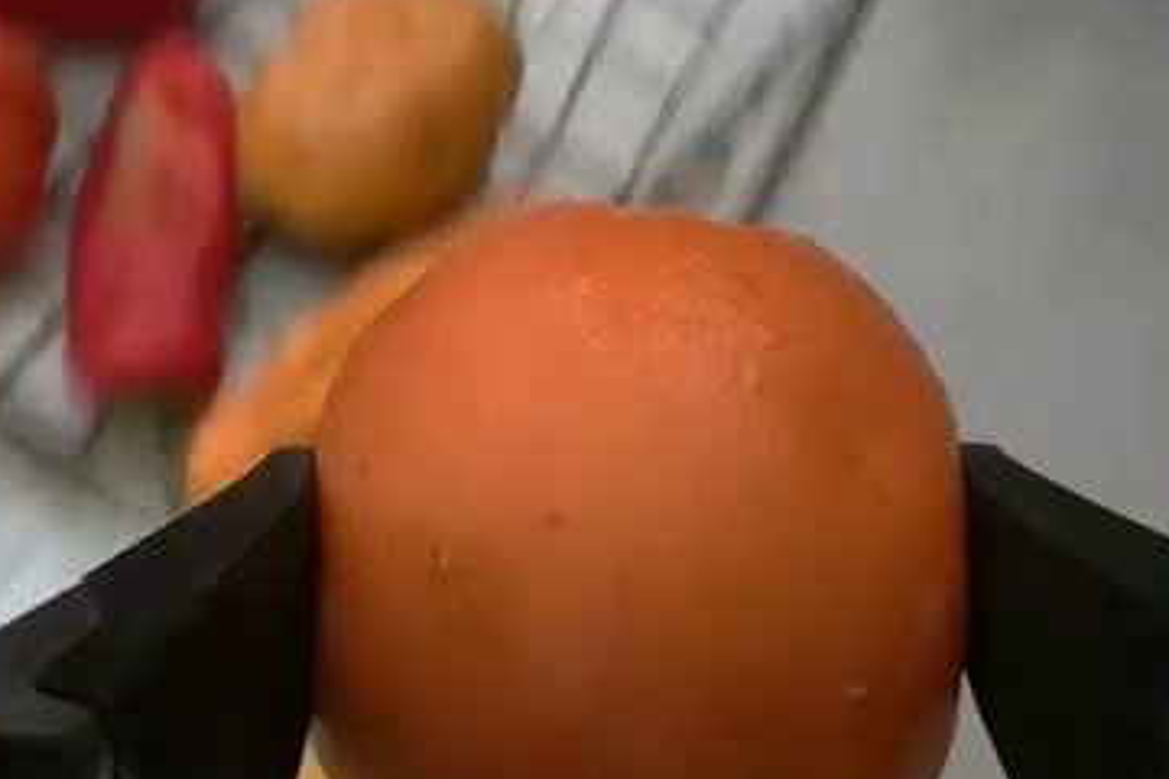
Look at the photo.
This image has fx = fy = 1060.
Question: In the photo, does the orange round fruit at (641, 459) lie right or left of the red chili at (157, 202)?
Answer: right

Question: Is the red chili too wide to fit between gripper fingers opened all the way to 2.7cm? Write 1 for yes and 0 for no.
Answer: 1

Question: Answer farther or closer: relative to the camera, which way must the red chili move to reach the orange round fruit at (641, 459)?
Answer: closer

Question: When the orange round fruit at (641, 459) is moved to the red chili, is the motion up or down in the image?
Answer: up

